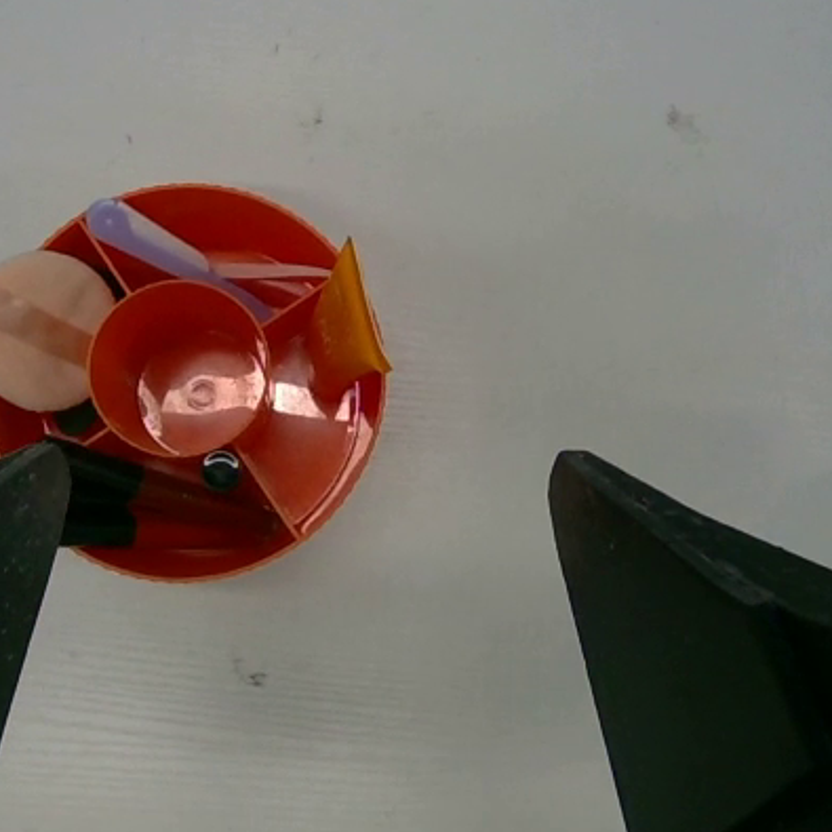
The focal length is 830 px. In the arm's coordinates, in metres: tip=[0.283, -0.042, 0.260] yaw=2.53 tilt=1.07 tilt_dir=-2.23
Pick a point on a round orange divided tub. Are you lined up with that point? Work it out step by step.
Round orange divided tub: at (344, 460)
Going straight down, the gripper lands at: (285, 493)
Gap right in the image ≈ 0.022 m
Gap up in the image ≈ 0.013 m
Image right, in the arm's axes = (cos(yaw), sin(yaw)) = (cos(2.53), sin(2.53)) = (-0.819, 0.574)
Image up, in the arm's axes = (-sin(yaw), cos(yaw)) = (-0.574, -0.819)
Move = gap right × image right + gap up × image up = 0.022 × (-0.819, 0.574) + 0.013 × (-0.574, -0.819) = (-0.025, 0.002) m
Goal = tip + move = (0.283, -0.042) + (-0.025, 0.002) = (0.258, -0.040) m
Length of the move = √((-0.025)² + 0.002²) = 0.025 m
Lined up (within 0.02 m)? 0.025 ≥ 0.02, so no
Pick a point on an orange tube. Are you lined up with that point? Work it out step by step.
Orange tube: at (348, 314)
Going straight down, the gripper lands at: (285, 493)
Gap right in the image ≈ 0.019 m
Gap up in the image ≈ 0.057 m
Image right, in the arm's axes = (cos(yaw), sin(yaw)) = (cos(2.53), sin(2.53)) = (-0.819, 0.574)
Image up, in the arm's axes = (-sin(yaw), cos(yaw)) = (-0.574, -0.819)
Move = gap right × image right + gap up × image up = 0.019 × (-0.819, 0.574) + 0.057 × (-0.574, -0.819) = (-0.048, -0.036) m
Goal = tip + move = (0.283, -0.042) + (-0.048, -0.036) = (0.235, -0.078) m
Length of the move = √((-0.048)² + (-0.036)²) = 0.060 m
Lined up (within 0.02 m)? 0.060 ≥ 0.02, so no
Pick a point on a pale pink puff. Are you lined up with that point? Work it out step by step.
Pale pink puff: at (26, 321)
Going straight down, the gripper lands at: (285, 493)
Gap right in the image ≈ -0.093 m
Gap up in the image ≈ 0.058 m
Image right, in the arm's axes = (cos(yaw), sin(yaw)) = (cos(2.53), sin(2.53)) = (-0.819, 0.574)
Image up, in the arm's axes = (-sin(yaw), cos(yaw)) = (-0.574, -0.819)
Move = gap right × image right + gap up × image up = -0.093 × (-0.819, 0.574) + 0.058 × (-0.574, -0.819) = (0.043, -0.101) m
Goal = tip + move = (0.283, -0.042) + (0.043, -0.101) = (0.326, -0.143) m
Length of the move = √(0.043² + (-0.101)²) = 0.110 m
Lined up (within 0.02 m)? 0.110 ≥ 0.02, so no
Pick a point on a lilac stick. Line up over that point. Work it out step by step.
Lilac stick: at (163, 247)
Going straight down, the gripper lands at: (285, 493)
Gap right in the image ≈ -0.048 m
Gap up in the image ≈ 0.093 m
Image right, in the arm's axes = (cos(yaw), sin(yaw)) = (cos(2.53), sin(2.53)) = (-0.819, 0.574)
Image up, in the arm's axes = (-sin(yaw), cos(yaw)) = (-0.574, -0.819)
Move = gap right × image right + gap up × image up = -0.048 × (-0.819, 0.574) + 0.093 × (-0.574, -0.819) = (-0.014, -0.104) m
Goal = tip + move = (0.283, -0.042) + (-0.014, -0.104) = (0.269, -0.146) m
Length of the move = √((-0.014)² + (-0.104)²) = 0.105 m
Lined up before moving (within 0.02 m)? 0.105 ≥ 0.02, so no
